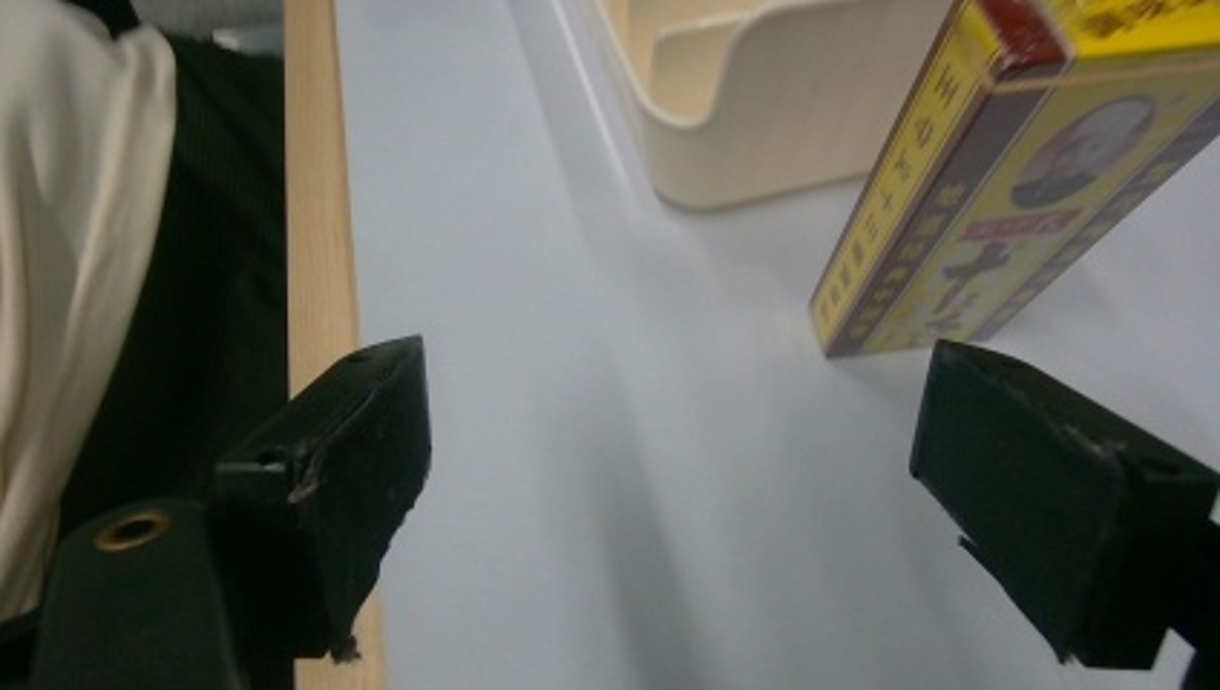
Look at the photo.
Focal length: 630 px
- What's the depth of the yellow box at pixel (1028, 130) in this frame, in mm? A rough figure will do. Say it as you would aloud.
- One hundred twenty-four millimetres.
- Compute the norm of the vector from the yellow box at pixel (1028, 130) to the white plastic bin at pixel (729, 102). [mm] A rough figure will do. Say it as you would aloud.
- Eighty-five millimetres.
